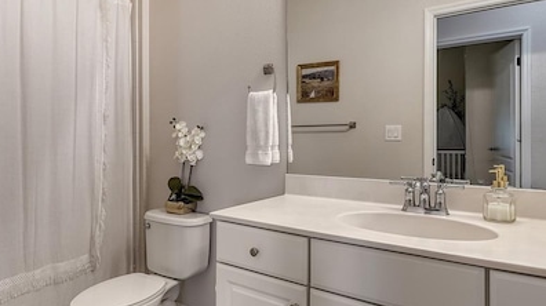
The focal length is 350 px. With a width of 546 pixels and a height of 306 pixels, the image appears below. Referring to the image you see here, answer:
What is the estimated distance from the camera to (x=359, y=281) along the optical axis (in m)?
1.06

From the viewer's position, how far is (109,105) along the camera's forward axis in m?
2.04

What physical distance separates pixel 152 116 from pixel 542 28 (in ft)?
6.45

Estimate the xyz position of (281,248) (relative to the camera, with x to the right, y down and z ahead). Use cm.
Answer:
(2, 31, 120)

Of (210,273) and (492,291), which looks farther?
(210,273)

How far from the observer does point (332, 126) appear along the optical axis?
5.36 ft

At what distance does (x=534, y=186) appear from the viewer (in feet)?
4.20

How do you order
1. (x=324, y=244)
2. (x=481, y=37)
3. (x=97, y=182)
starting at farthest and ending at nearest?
(x=97, y=182), (x=481, y=37), (x=324, y=244)

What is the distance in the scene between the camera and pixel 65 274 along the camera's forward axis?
6.17 feet

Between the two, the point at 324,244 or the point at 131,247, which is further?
the point at 131,247

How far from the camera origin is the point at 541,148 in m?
1.28

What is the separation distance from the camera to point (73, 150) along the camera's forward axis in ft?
6.17

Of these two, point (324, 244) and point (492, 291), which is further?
point (324, 244)

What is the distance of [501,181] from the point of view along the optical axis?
1.28 meters

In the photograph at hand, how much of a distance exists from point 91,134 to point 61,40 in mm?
539

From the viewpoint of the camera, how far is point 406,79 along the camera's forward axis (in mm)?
1459

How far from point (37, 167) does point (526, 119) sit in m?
2.13

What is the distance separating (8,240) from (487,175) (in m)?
2.09

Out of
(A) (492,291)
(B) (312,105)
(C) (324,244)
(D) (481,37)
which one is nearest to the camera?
(A) (492,291)

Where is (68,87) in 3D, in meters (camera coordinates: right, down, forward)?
(-1.13, -0.36, 1.84)

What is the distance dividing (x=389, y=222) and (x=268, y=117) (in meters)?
0.70

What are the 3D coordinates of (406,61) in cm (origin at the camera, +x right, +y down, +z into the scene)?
(53, -37, 146)

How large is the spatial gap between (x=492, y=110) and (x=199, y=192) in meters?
1.42
